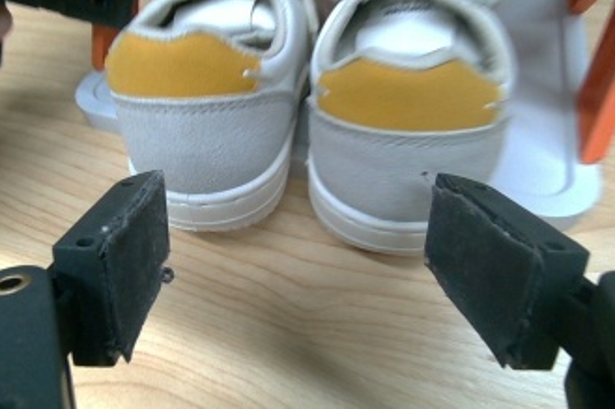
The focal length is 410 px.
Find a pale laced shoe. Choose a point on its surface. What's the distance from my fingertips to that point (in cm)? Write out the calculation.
Where the fingertips would meet: pixel (296, 215), depth ≈ 11.2 cm
Pale laced shoe: pixel (412, 73), depth ≈ 10.7 cm
Ahead = object depth − fingertip depth = 10.7 − 11.2 = -0.5 cm
Right of the fingertips ≈ 3.0 cm
Down from the fingertips ≈ -3.8 cm
Straight-line distance = √(ahead² + right² + down²) = √((-0.5)² + 3.0² + (-3.8)²) = 4.9 cm
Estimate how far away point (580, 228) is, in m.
0.15
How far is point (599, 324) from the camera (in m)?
0.06
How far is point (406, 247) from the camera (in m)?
0.14
